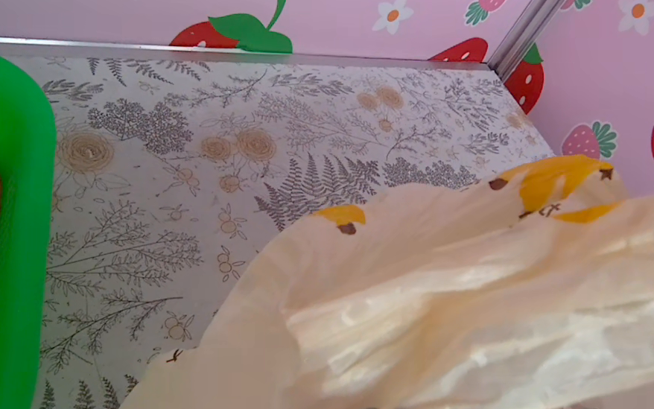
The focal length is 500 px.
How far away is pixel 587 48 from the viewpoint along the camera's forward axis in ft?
2.355

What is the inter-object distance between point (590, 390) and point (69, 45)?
1.813 ft

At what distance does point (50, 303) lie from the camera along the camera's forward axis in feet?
1.208

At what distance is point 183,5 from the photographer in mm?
536

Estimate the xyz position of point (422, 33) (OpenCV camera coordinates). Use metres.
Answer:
(0.146, -0.240, 0.718)

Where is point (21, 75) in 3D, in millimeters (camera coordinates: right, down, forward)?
(-192, -79, 339)

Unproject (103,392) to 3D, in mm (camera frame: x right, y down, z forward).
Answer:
(-138, 109, 351)

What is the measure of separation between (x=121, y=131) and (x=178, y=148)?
0.049 meters

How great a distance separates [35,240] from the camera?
0.288 meters

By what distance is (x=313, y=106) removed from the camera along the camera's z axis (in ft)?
1.890

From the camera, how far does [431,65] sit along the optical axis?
73.1cm

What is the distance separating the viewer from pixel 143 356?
0.370 meters

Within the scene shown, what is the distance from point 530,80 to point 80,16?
67.1 centimetres

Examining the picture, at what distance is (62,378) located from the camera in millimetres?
347

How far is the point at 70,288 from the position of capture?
0.378 metres
